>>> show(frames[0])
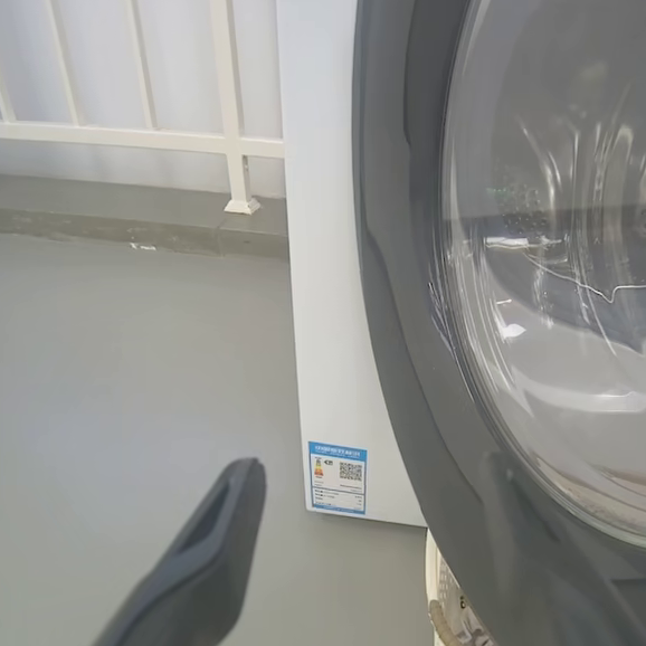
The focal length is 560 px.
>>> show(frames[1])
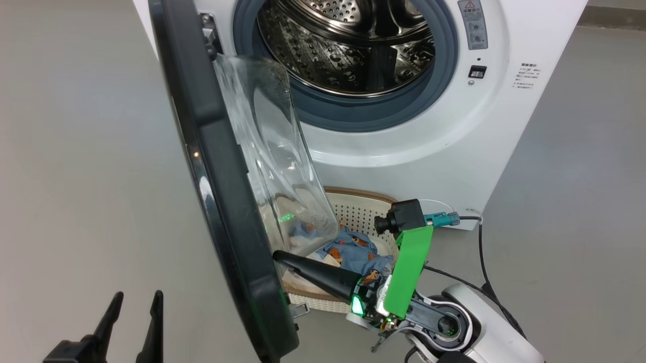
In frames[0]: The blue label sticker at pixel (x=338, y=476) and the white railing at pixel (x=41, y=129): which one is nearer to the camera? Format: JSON {"answer": "blue label sticker"}
